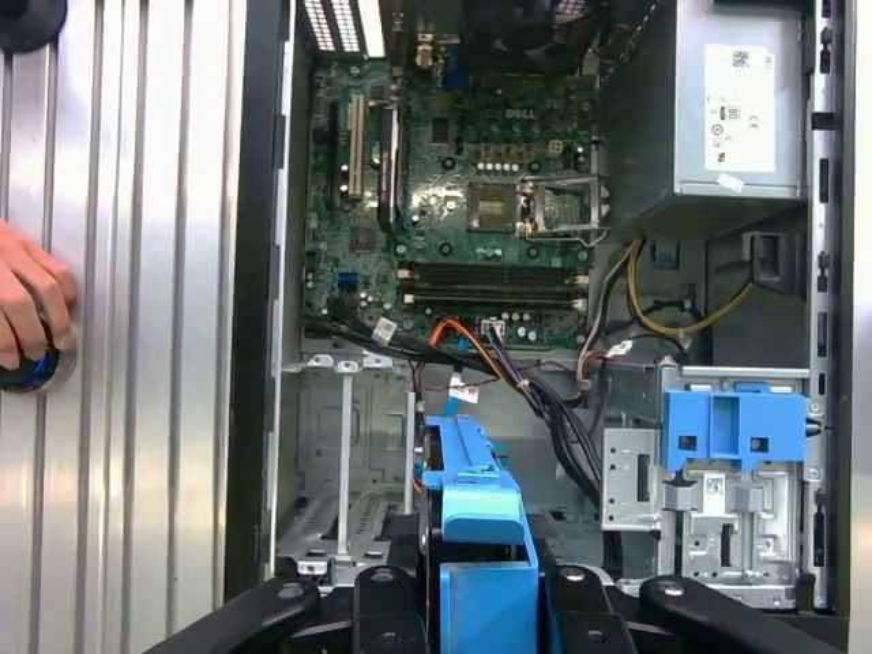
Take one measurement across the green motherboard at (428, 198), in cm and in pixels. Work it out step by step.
Actual span ≈ 24.1 cm
Edges: (309, 191), (591, 209)
Span in pixels = √((591 − 309)² + (209 − 191)²) = 283 px
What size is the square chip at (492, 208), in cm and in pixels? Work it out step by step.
Actual span ≈ 4.1 cm
Edges: (468, 208), (515, 208)
Span in pixels = 515 − 468 = 47 px
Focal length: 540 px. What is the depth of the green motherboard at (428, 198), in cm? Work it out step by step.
Depth = focal length × actual span / span in pixels = 540 × 24.1 / 283 = 46.0 cm
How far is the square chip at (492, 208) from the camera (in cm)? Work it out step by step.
Depth = focal length × actual span / span in pixels = 540 × 4.1 / 47 = 47.1 cm
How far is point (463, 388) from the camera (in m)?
0.417
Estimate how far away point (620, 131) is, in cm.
42.3
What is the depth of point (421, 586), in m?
0.115
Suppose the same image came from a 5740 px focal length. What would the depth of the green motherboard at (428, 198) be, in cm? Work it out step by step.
Depth = focal length × actual span / span in pixels = 5740 × 24.1 / 283 = 488.8 cm
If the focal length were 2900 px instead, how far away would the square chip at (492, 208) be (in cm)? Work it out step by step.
Depth = focal length × actual span / span in pixels = 2900 × 4.1 / 47 = 253.0 cm
